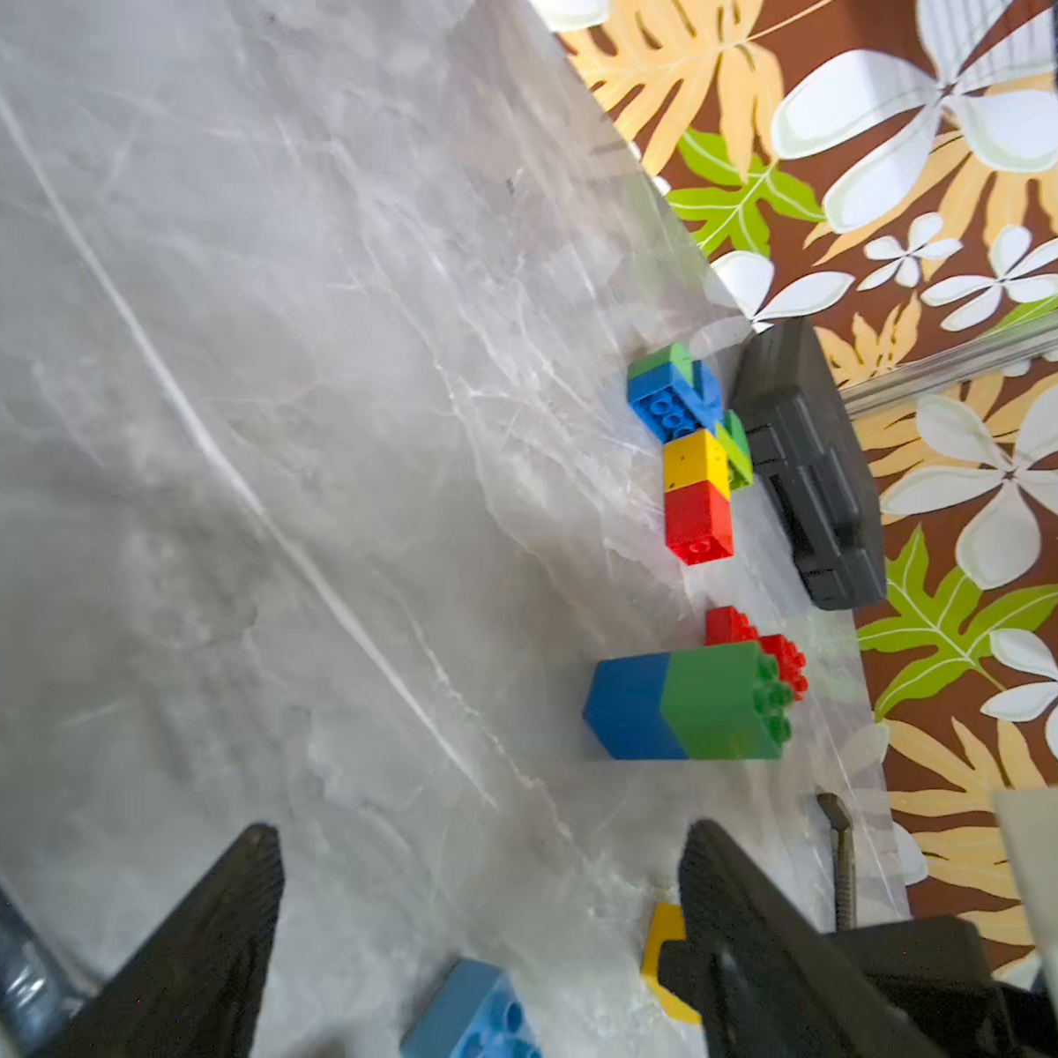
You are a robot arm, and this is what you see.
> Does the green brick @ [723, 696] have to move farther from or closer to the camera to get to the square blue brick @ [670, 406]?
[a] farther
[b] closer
a
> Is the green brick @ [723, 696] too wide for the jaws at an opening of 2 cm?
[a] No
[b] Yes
b
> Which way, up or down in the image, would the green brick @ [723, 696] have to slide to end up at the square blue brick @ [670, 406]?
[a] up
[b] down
a
